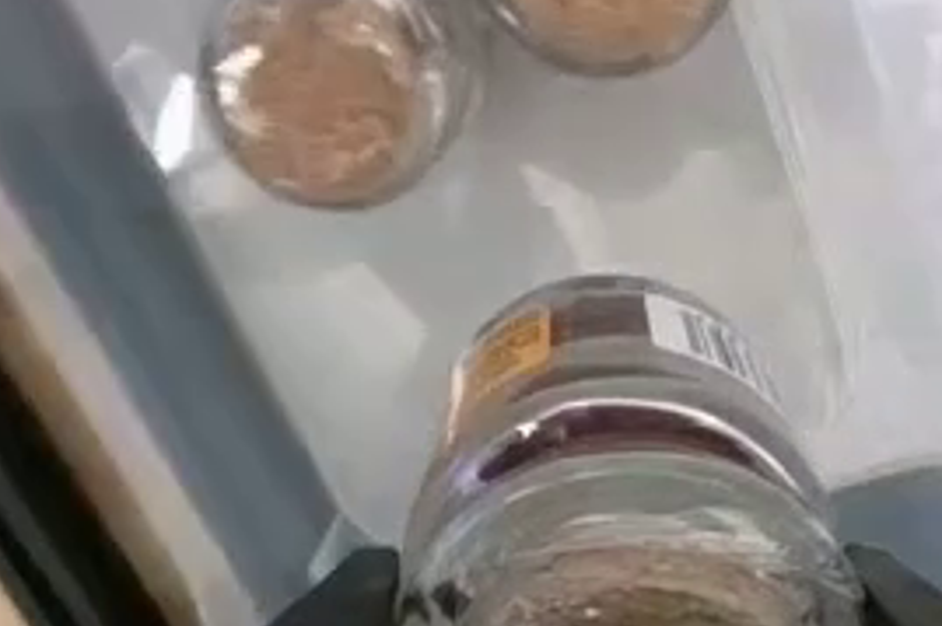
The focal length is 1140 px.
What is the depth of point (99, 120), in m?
0.236
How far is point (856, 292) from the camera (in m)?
0.239
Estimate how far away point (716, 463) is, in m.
0.089
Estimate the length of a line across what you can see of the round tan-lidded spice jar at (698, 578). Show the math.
Physical size ~ 3.6 cm
Endpoints: (404, 578), (859, 578)
Size in the image = 859 - 404 = 455 px
